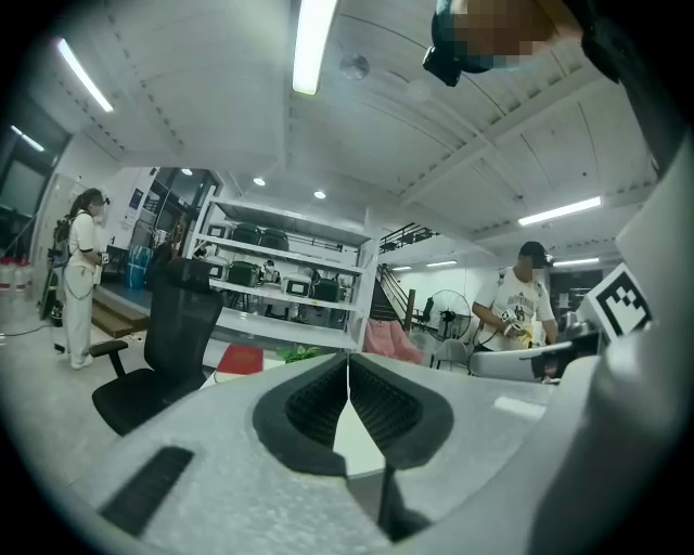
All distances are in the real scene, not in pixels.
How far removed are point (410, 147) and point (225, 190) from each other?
791.8 cm

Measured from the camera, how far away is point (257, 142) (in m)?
1.751

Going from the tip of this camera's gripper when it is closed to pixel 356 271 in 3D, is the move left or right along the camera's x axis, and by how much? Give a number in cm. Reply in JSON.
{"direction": "right", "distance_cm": 9.0}

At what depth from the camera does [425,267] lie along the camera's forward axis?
6.271m

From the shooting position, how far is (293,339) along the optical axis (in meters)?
1.552

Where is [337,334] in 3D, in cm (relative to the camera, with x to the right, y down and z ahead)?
(-12.7, 80.1, 206.6)

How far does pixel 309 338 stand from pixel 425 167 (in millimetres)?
2649

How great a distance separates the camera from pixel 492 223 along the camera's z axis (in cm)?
270.4

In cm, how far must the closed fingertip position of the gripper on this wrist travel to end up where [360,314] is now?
206.8

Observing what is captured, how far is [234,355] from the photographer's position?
0.581m

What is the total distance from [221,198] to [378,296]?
5.531 metres

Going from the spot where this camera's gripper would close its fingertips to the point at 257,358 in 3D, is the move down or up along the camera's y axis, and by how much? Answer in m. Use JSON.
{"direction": "down", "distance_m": 0.320}

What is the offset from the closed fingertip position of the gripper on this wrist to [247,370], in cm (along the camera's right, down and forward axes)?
(-38.2, 31.1, 39.6)

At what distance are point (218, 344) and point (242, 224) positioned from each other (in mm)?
1572

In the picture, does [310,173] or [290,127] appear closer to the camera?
[290,127]

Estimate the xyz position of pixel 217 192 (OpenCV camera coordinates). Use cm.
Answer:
(-573.8, -359.1, 565.6)

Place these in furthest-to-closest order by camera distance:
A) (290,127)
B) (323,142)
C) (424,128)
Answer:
(323,142), (290,127), (424,128)

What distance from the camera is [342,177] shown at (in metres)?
2.434

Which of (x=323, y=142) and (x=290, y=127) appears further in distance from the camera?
(x=323, y=142)

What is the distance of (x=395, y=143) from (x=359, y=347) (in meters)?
2.462

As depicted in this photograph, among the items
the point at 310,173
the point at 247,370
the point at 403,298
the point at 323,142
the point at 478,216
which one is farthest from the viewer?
the point at 403,298

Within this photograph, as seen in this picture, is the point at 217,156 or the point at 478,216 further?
the point at 478,216

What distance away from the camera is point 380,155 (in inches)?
74.31

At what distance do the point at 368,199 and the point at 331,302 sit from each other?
1837 mm

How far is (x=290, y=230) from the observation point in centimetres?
216.8

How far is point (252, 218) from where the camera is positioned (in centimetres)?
183.7

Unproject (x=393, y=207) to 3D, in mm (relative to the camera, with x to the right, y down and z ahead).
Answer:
(794, -1151, 2679)
